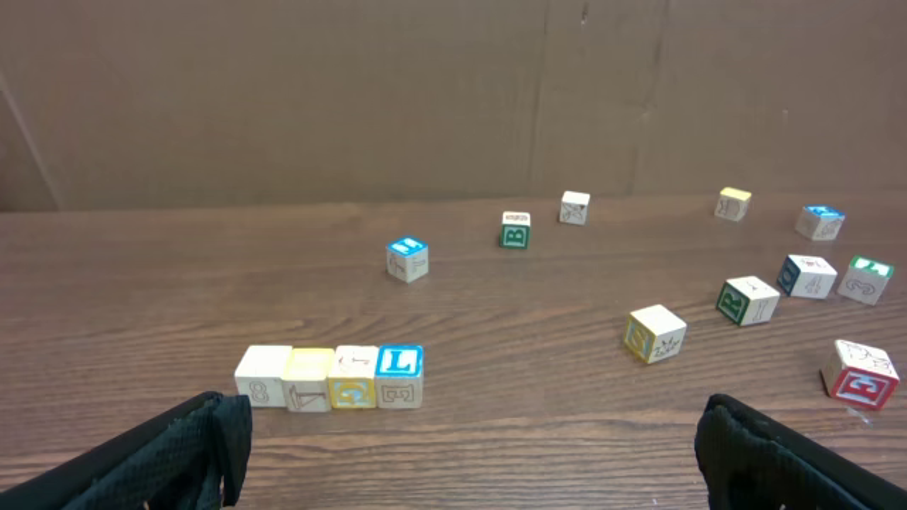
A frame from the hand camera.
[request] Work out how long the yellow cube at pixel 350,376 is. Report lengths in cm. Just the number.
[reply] 4.1
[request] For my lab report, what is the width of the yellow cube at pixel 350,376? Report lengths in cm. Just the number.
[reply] 2.9
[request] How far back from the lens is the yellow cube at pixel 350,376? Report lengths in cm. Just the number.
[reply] 29.4
